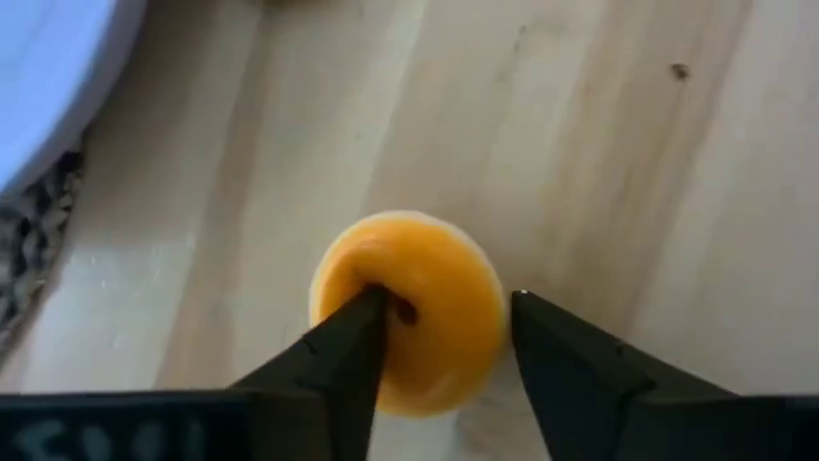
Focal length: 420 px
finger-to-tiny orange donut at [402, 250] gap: 25 mm
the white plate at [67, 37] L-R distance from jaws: Left: 96 mm
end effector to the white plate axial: 16 mm
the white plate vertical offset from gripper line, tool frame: Up: 67 mm
